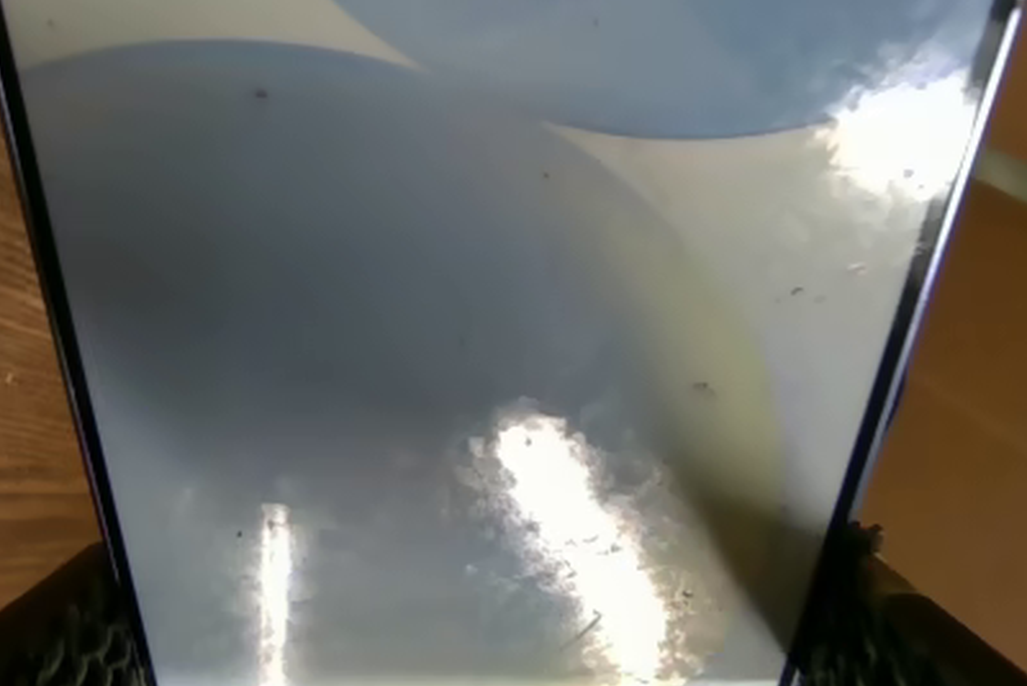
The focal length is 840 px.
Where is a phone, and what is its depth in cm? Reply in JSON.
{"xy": [512, 345], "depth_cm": 7.3}
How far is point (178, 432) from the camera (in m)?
0.077
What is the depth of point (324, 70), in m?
0.063
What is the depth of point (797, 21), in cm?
6.0
